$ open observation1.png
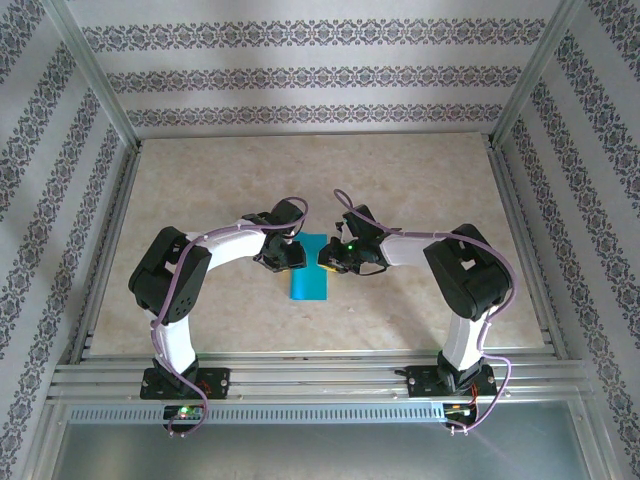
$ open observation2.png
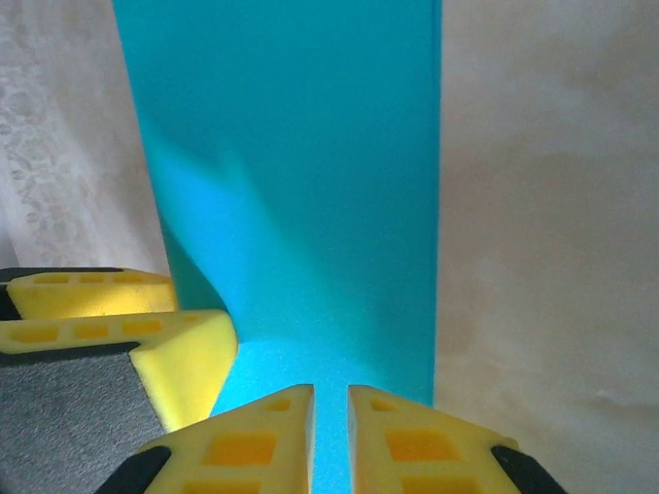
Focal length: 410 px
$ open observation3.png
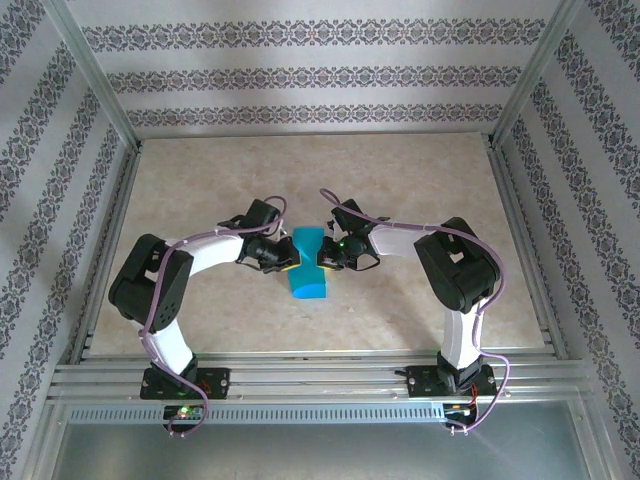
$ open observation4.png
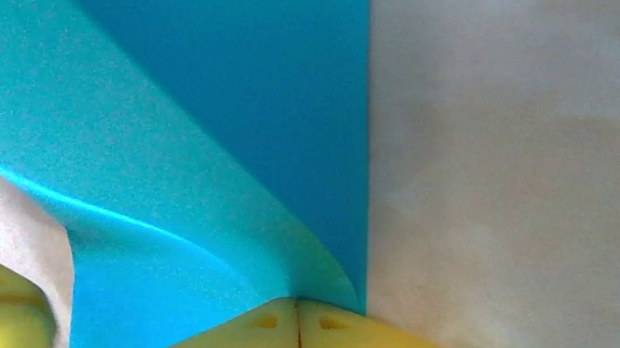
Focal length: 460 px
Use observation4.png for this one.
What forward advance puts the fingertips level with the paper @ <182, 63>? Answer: 1.2 centimetres
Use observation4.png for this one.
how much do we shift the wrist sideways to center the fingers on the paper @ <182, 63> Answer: left 2.1 centimetres
